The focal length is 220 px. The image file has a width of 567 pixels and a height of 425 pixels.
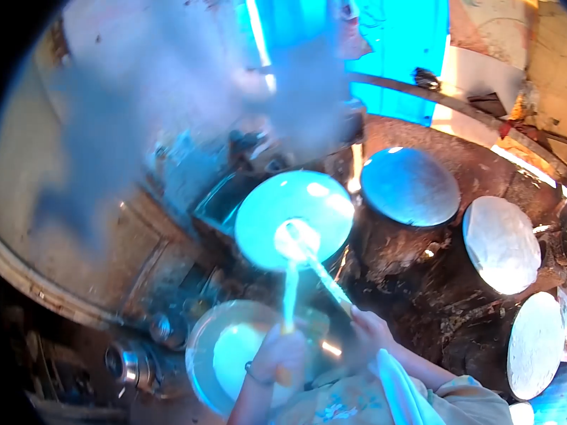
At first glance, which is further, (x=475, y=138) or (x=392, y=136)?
(x=392, y=136)

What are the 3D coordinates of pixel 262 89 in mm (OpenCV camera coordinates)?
(-142, -707, 1111)

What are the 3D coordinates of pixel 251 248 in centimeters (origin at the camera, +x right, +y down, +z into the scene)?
(-9.9, 10.8, 65.0)

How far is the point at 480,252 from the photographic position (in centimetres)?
44.6

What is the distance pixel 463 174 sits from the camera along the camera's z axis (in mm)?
762

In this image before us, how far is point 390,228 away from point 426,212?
0.480 ft

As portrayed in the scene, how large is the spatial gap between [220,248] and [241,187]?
40.6 cm

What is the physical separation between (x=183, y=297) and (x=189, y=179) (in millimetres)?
791

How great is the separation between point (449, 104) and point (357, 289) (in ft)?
3.299

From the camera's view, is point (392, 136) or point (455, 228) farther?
point (392, 136)

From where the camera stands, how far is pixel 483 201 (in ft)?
1.722

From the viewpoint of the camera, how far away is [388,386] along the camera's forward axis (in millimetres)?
204

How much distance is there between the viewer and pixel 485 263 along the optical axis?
424 millimetres

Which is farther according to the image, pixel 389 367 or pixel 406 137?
pixel 406 137

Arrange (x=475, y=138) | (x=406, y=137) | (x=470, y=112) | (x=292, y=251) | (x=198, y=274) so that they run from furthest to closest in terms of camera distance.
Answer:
(x=198, y=274) > (x=406, y=137) > (x=475, y=138) > (x=470, y=112) > (x=292, y=251)

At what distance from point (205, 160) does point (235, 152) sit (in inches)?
6.90

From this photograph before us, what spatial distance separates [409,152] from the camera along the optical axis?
2.410 ft

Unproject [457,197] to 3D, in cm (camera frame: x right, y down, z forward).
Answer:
(59.4, -6.4, 57.7)

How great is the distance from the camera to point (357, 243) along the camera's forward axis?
39.40 inches

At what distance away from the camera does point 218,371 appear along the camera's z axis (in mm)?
741

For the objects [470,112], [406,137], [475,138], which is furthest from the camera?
[406,137]

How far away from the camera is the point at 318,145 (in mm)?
833

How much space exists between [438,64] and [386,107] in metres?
0.358
